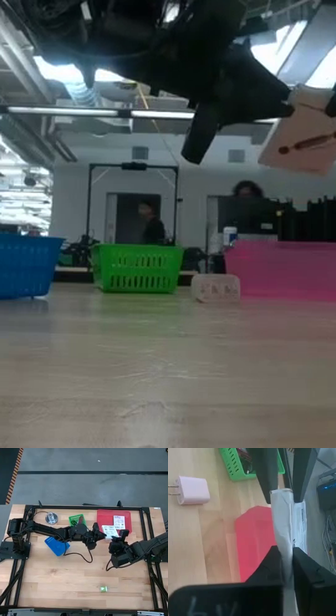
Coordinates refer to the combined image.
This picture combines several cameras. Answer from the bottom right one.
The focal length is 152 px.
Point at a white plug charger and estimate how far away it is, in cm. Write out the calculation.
Location: (191, 490)
Opposite edges: (188, 477), (188, 504)
Size in the image = 504 − 477 = 27 px
Physical size ≈ 4.3 cm
Depth = focal length × physical size / size in the image = 152 × 4.3 / 27 = 24.2 cm
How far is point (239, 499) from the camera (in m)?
0.34
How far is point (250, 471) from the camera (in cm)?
35.6
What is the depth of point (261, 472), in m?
0.10
